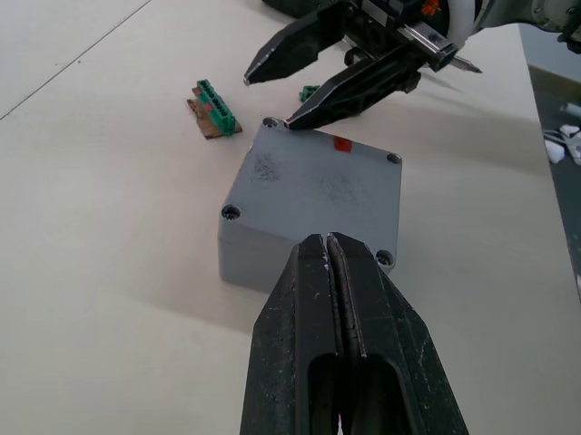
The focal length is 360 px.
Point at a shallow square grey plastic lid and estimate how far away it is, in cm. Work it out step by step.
Position in the image: (313, 177)
Edges: (227, 194), (397, 237)
Span in pixels = sqrt((397 - 227)**2 + (237 - 194)**2) = 175 px
True span ~ 6.9 cm
Depth = focal length * true span / span in pixels = 360 * 6.9 / 175 = 14.2 cm
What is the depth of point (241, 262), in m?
0.150
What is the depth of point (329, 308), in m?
0.063
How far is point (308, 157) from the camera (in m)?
0.158
